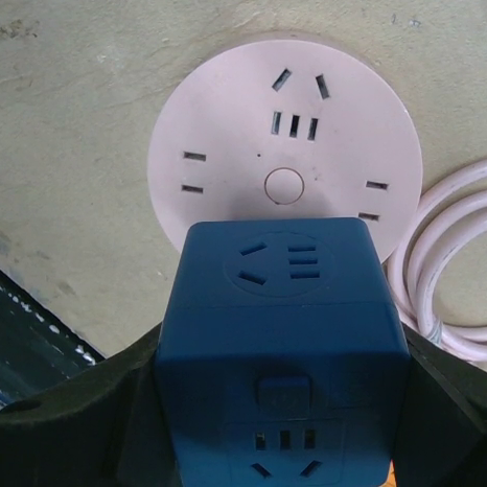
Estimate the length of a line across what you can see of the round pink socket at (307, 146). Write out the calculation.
Real size ≈ 9.5 cm
Edges: (151, 138), (421, 152)
Apparent size = sqrt((421 - 151)^2 + (152 - 138)^2) = 270 px
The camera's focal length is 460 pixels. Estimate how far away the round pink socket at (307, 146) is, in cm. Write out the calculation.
Depth = focal length * real size / apparent size = 460 * 9.5 / 270 = 16.2 cm
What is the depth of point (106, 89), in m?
0.18
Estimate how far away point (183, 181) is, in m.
0.17
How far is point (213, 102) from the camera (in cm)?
15.2
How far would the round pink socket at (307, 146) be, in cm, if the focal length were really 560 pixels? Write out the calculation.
Depth = focal length * real size / apparent size = 560 * 9.5 / 270 = 19.7 cm
